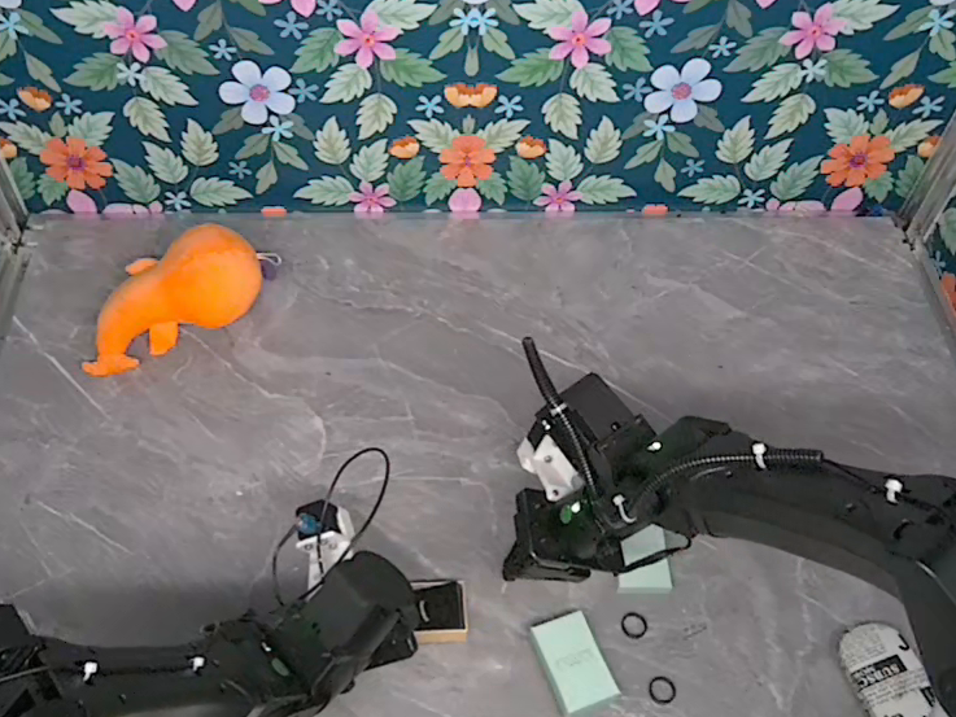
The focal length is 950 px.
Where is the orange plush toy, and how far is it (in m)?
(210, 276), 1.083 m
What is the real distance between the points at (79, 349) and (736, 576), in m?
0.754
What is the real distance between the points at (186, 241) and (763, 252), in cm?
71.0
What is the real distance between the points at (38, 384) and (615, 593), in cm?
66.5
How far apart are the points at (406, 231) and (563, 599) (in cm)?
51.2
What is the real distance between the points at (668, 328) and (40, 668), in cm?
82.7
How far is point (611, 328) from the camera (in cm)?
112.5
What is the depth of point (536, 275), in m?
1.175
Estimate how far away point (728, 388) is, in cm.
107.2
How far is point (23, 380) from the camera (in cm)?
108.1
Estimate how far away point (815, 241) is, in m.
1.207
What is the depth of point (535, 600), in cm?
91.6
